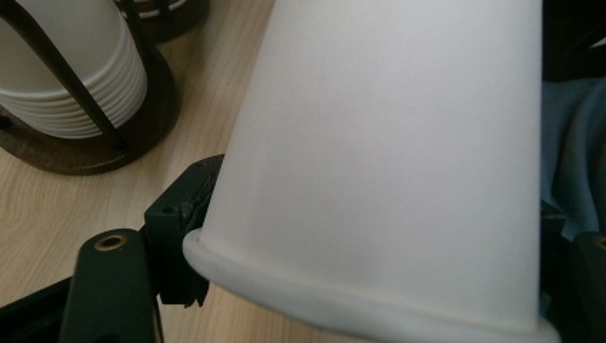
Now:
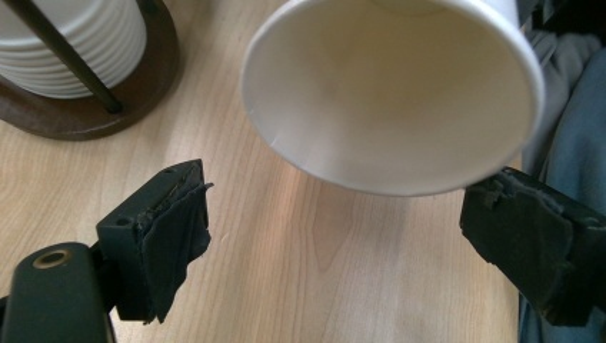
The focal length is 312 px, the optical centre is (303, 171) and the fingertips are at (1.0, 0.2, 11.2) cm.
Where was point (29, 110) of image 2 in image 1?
[44, 150]
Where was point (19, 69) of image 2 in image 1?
[42, 115]
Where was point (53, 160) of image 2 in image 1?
[63, 193]
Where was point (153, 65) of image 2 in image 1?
[153, 108]
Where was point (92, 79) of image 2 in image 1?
[103, 121]
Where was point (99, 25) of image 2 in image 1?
[112, 76]
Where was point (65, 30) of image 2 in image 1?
[87, 82]
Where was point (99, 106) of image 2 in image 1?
[106, 144]
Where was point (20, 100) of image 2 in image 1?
[36, 141]
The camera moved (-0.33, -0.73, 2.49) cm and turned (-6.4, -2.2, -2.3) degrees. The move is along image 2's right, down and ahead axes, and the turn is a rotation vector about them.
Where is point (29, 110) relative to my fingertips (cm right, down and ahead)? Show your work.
Match in image 1: (44, 150)
Lens distortion: small
Corrected for the turn = (44, 150) rotated by (6.4, 2.2, 2.3) degrees = (62, 106)
Disparity in x = 62 − 29 = 33 px
Pixels from centre = 62 − 303 = -241 px
Depth = (focal length × move right − pixels from centre × move ahead) / disparity = (312 × (-0.33) − (-241) × 2.49) / 33 = (-102.96 − (-600.09)) / 33 = 497.13 / 33 = 15.1 cm
Right of the camera = (x − centre x) × depth / focal length = (29 − 303) × 15.1 / 312 = -13.3 cm
Down from the camera = (y − centre y) × depth / focal length = (110 − 171) × 15.1 / 312 = -3.0 cm
Offset = (right, down, depth) − fingertips = (-13.3, -3.0, 15.1) − (1.0, 0.2, 11.2) = (-14.3, -3.2, 3.9) cm
Between the fingers? no
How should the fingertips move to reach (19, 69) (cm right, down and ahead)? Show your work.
Match in image 1: (42, 115)
Lens distortion: small
Corrected for the turn = (42, 115) rotated by (6.4, 2.2, 2.3) degrees = (58, 70)
Disparity in x = 58 − 19 = 39 px
Pixels from centre = 58 − 303 = -245 px
Depth = (focal length × move right − pixels from centre × move ahead) / disparity = (312 × (-0.33) − (-245) × 2.49) / 39 = (-102.96 − (-610.05)) / 39 = 507.09 / 39 = 13.0 cm
Right of the camera ≈ -12.0 cm
Down from the camera ≈ -4.3 cm
Offset = (right, down, depth) − fingertips = (-12.0, -4.3, 13.0) − (1.0, 0.2, 11.2) = (-13.0, -4.5, 1.8) cm
Between the fingers? no
